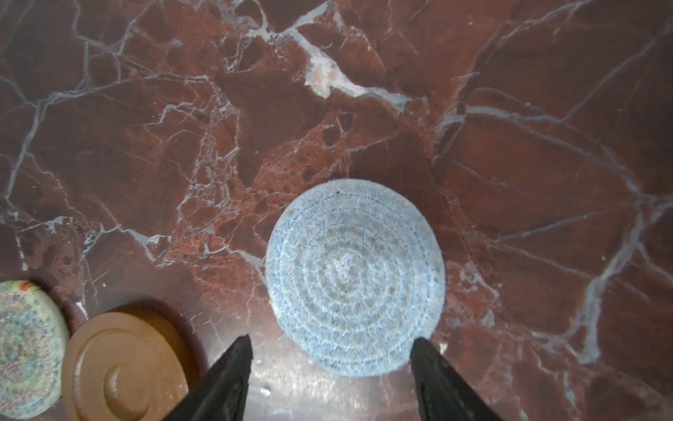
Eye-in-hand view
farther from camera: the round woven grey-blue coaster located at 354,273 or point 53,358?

point 53,358

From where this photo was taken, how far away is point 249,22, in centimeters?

~15.2 centimeters

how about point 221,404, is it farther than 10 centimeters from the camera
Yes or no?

no

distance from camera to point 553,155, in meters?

~0.123 meters

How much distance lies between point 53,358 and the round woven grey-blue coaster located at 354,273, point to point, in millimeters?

~244 millimeters

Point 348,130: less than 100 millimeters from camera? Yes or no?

no

